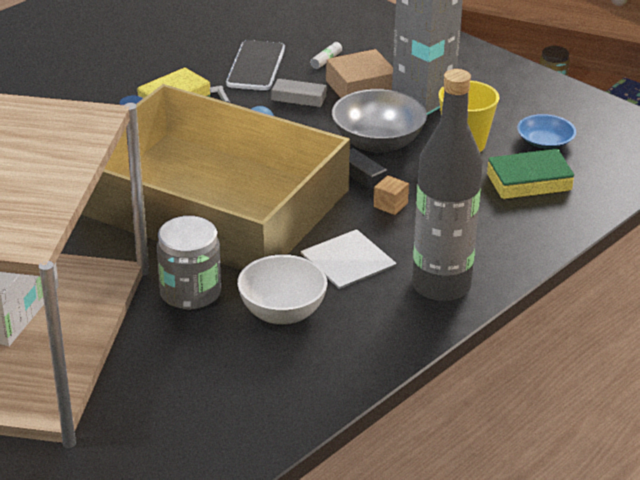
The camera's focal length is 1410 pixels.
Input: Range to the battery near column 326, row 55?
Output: It's roughly 2.25 metres from the lens.
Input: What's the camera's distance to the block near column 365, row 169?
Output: 1.97 metres from the camera.
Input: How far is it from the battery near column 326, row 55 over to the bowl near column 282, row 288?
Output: About 0.60 metres.
